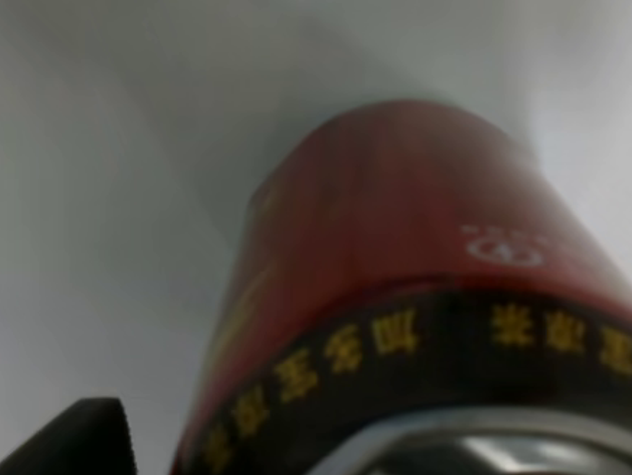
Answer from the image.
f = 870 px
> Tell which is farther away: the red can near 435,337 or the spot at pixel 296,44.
the spot at pixel 296,44
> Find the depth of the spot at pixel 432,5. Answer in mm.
around 166 mm
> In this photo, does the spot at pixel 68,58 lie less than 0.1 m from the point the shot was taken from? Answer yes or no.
no
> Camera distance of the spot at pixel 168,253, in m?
around 0.184 m
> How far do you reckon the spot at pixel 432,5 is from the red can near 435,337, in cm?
around 10.2 cm
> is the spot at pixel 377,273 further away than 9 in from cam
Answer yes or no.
no
